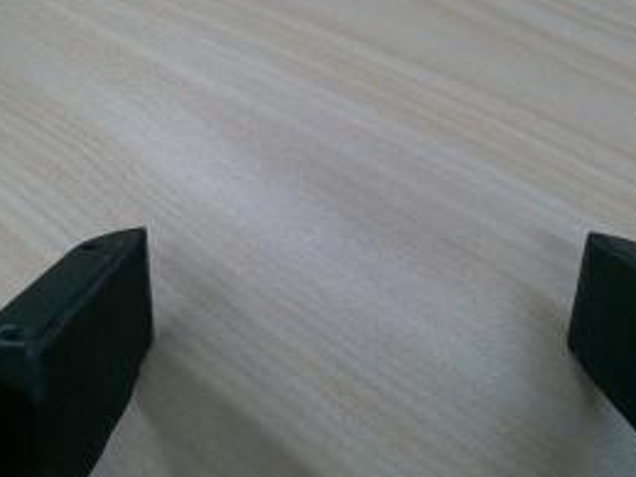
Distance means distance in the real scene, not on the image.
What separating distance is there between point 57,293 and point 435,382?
0.069 meters

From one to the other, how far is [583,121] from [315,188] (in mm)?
68

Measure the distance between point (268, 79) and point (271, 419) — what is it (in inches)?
3.21

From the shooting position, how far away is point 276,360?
104 mm

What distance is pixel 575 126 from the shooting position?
12.9 centimetres

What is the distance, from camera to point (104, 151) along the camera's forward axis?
0.123m

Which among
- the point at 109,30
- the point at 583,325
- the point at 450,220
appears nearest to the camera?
the point at 583,325

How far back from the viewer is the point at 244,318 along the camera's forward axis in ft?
0.351

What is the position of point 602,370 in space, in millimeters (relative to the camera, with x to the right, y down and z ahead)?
(45, 21, 86)

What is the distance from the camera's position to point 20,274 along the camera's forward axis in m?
0.110

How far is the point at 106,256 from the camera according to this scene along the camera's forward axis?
0.074 meters

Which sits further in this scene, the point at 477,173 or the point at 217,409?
the point at 477,173

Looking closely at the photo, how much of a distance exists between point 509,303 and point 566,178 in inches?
1.38

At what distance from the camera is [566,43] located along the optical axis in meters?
0.142

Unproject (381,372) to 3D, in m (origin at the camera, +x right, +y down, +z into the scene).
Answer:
(0.012, 0.025, 0.103)

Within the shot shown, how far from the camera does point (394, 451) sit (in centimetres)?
9.7

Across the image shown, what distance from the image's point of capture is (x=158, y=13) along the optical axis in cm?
14.4

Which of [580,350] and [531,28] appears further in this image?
[531,28]

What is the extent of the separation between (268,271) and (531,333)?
0.054m

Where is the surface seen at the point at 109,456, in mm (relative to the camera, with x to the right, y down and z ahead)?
(-37, 39, 96)

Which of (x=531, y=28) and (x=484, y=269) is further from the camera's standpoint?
(x=531, y=28)

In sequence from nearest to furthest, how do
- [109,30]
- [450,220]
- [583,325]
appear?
[583,325] < [450,220] < [109,30]

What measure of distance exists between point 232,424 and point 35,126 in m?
0.085
